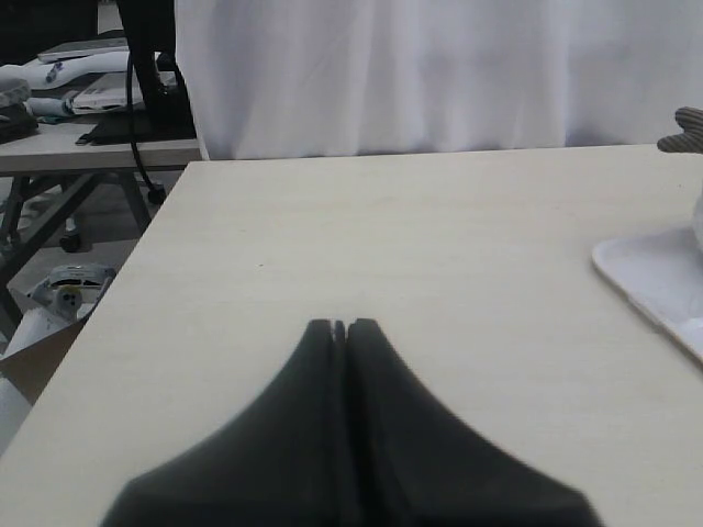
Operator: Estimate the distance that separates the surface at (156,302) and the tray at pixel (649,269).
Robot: 42.0 cm.
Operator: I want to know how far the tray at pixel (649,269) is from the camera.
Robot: 46.0 cm.
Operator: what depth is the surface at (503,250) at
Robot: 50.0 cm.
